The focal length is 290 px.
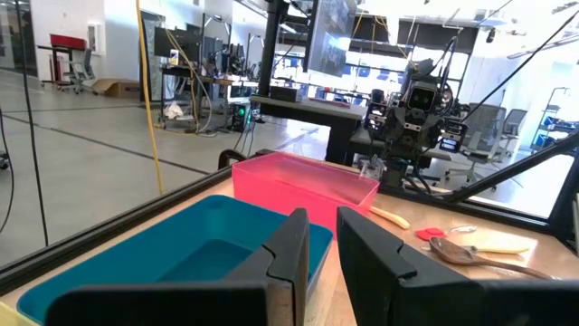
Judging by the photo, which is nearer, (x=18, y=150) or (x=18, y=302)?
(x=18, y=302)

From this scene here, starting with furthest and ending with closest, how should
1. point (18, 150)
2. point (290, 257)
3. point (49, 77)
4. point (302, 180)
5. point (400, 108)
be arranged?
point (49, 77), point (18, 150), point (302, 180), point (400, 108), point (290, 257)

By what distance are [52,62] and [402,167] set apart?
277.85 inches

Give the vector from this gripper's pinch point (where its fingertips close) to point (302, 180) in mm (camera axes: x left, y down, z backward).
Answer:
(-15, 15, -578)

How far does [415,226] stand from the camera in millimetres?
584

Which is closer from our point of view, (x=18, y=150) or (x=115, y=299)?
(x=115, y=299)

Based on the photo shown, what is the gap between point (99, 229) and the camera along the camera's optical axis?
0.385 meters

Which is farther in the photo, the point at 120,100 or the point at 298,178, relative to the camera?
the point at 120,100

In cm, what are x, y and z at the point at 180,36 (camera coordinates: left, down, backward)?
(173.0, -200.8, -451.9)

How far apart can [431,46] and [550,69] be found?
1.582 m

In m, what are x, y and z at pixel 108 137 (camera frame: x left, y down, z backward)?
(2.342, -0.369, -3.705)

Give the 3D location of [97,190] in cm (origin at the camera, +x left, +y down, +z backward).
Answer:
(156.5, 19.6, -233.6)

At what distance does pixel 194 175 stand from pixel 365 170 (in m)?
2.527

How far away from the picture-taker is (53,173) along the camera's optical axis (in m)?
2.513

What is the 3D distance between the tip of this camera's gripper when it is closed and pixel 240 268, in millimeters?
51

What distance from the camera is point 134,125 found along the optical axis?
4454 mm

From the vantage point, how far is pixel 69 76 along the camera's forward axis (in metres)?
5.616

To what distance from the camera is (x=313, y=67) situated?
1049mm

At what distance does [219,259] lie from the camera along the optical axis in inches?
15.32

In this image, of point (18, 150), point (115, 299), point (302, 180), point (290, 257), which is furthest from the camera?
point (18, 150)

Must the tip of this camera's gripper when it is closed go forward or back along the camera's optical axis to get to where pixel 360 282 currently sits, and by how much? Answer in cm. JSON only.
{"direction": "back", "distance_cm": 3.0}

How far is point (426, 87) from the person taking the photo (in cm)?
55.1

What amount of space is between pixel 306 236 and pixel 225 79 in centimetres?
503.2

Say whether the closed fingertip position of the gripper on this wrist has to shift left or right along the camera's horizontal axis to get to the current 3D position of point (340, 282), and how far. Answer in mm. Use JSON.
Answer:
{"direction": "right", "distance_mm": 54}

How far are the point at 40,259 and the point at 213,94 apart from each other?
496.4 centimetres

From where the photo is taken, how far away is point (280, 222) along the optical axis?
0.402 metres

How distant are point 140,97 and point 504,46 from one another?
647.5 centimetres
